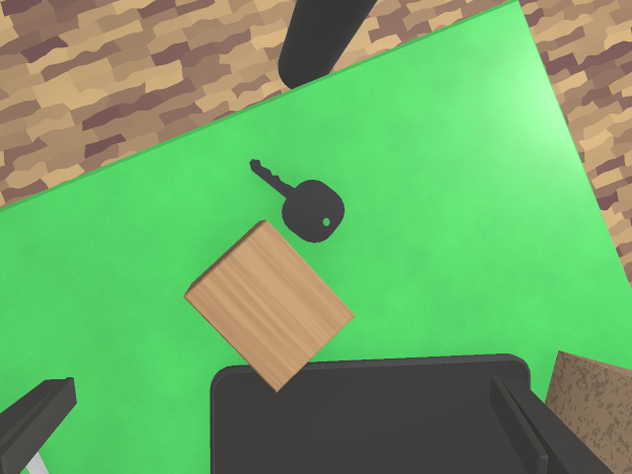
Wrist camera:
Straight-line distance, the spot at [280, 264] to the phone located at [365, 418], in cm? Just the number.
Answer:
10
Straight-line distance, the key located at [305, 205] to the block located at [269, 304], in cm? Just the number.
Answer:
7
Straight-line distance, the spot at [560, 43] to the spot at [303, 405], in cm? Just the number.
Answer:
105
Straight-line distance, the spot at [603, 31] to the spot at [94, 218], in cm? Just the number.
Answer:
114
Straight-line distance, the spot at [182, 367] to the spot at [157, 6], in cm? Just the number.
Answer:
86
